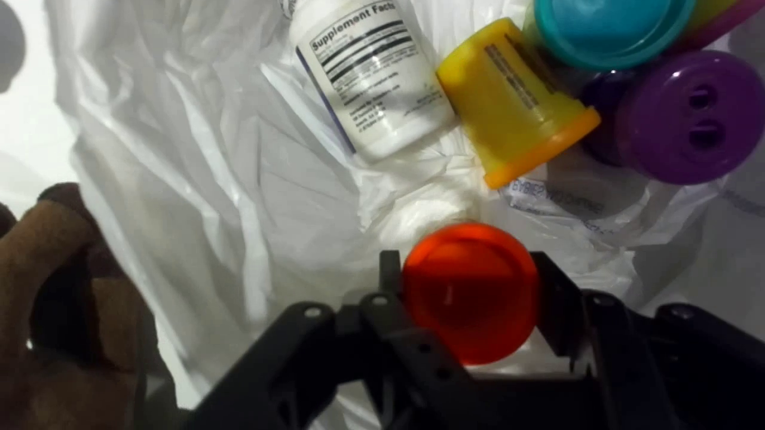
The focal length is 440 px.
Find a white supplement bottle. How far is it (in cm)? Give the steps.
Location: (357, 46)
Endpoints: (319, 91), (414, 39)
Apparent size = √((414 − 319)² + (91 − 39)²) = 108 px
Actual size ≈ 4.2 cm
Depth = focal length × actual size / apparent size = 440 × 4.2 / 108 = 17.1 cm
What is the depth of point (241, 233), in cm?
13.6
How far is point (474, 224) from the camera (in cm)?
15.1
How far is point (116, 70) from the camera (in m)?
0.128
